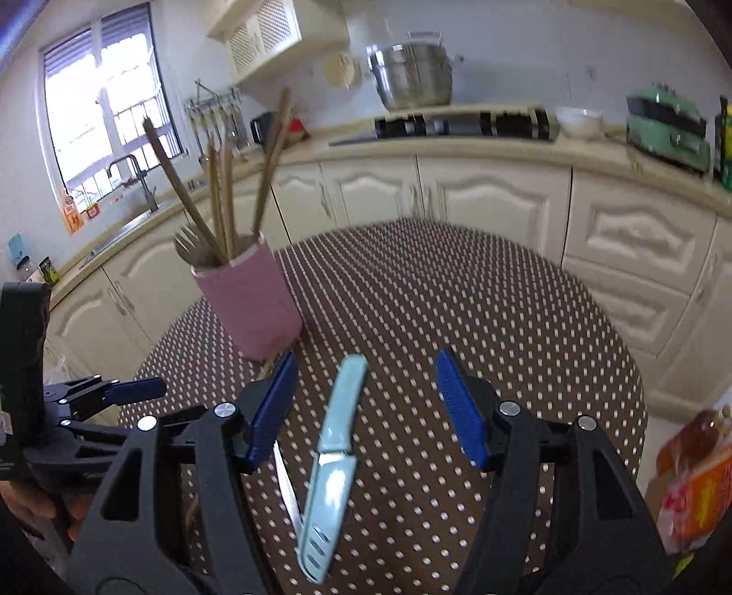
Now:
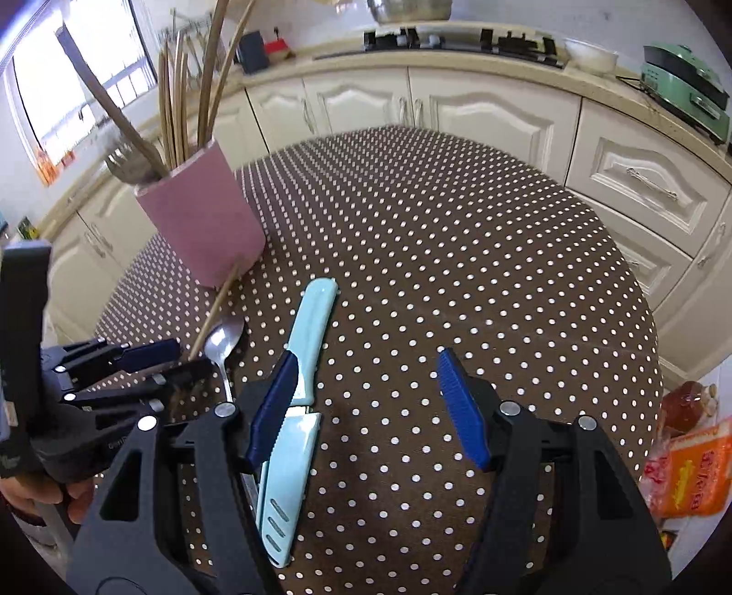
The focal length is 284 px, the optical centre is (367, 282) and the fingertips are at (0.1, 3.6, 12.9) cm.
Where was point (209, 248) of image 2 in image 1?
[257, 328]
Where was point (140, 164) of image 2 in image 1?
[204, 252]
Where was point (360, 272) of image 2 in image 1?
[385, 350]
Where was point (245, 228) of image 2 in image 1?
[286, 312]
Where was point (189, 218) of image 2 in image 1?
[243, 302]
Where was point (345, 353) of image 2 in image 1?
[375, 412]
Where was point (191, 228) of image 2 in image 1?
[244, 310]
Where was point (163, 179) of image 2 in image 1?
[223, 266]
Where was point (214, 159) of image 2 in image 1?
[265, 255]
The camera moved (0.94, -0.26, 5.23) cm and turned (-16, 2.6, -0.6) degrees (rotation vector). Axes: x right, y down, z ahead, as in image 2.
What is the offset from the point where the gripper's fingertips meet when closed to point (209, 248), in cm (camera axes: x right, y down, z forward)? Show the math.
In image 1: (257, 328)
Lens distortion: too large to triangulate
Estimated depth ≈ 19.8 cm
Right of the camera ≈ -12.6 cm
Down from the camera ≈ -2.7 cm
From the fingertips = (right, down, depth) − fingertips = (-12.6, -2.7, 19.8) − (0.1, 3.6, 12.9) = (-12.7, -6.3, 6.9) cm
Is that point where the fingertips would close? no
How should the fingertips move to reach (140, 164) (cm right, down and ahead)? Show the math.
In image 1: (204, 252)
Lens distortion: too large to triangulate
Estimated depth ≈ 13.0 cm
Right of the camera ≈ -15.2 cm
Down from the camera ≈ -7.9 cm
From the fingertips = (right, down, depth) − fingertips = (-15.2, -7.9, 13.0) − (0.1, 3.6, 12.9) = (-15.3, -11.5, 0.1) cm
Is that point where the fingertips would close? no
